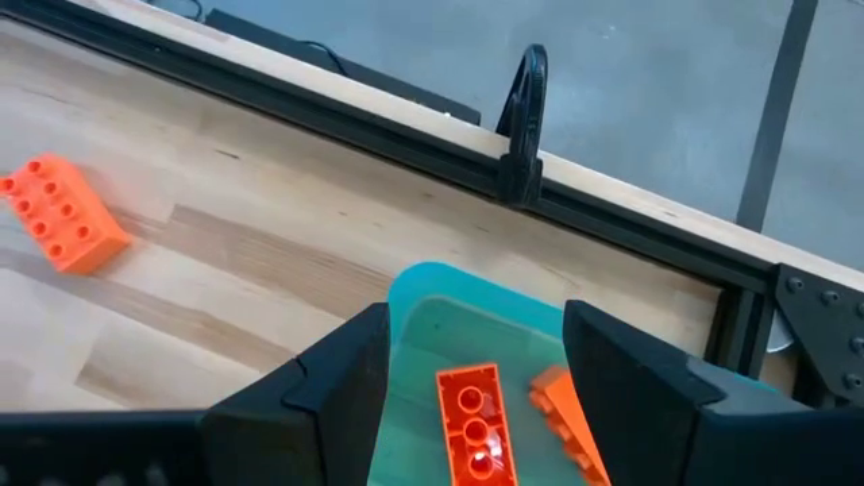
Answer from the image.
Input: If the picture were mirrored top-to-bottom, would the red-orange block at (554, 397) then sit nearer the bottom edge than the orange block at (61, 211)?
Output: no
Input: If a cursor that belongs on the orange block at (61, 211) sat on the red-orange block at (554, 397) instead, which way would it be off, right or left?
Output: right
Input: If someone said the orange block at (61, 211) is to the right of the red-orange block at (554, 397) in this photo, would they be right?
Output: no
Input: If you rotated this photo by 180 degrees, would the orange block at (61, 211) be the higher of the two, compared with the red-orange block at (554, 397)?
Output: no
